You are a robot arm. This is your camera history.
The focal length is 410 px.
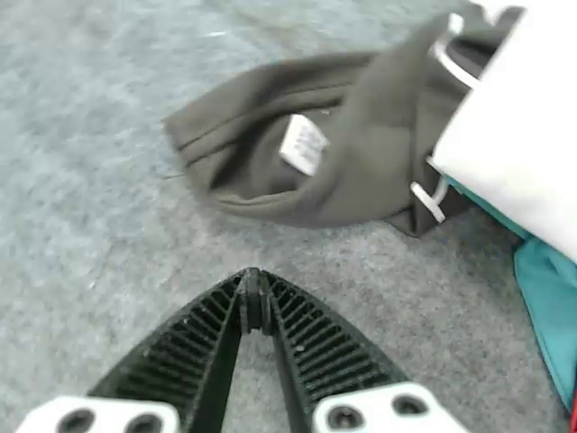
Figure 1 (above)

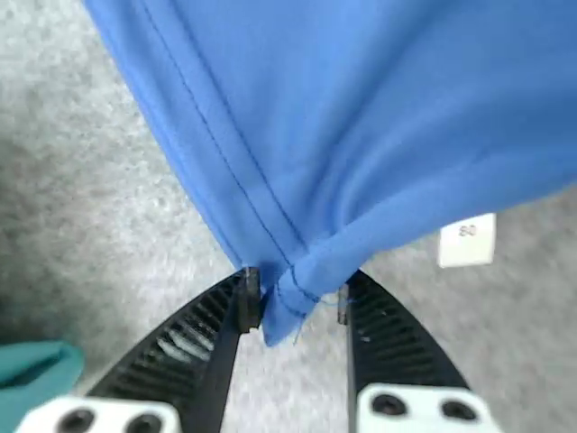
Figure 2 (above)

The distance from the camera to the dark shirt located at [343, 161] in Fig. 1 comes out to 13.1 cm.
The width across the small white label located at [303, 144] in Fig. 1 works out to 1.3 cm.
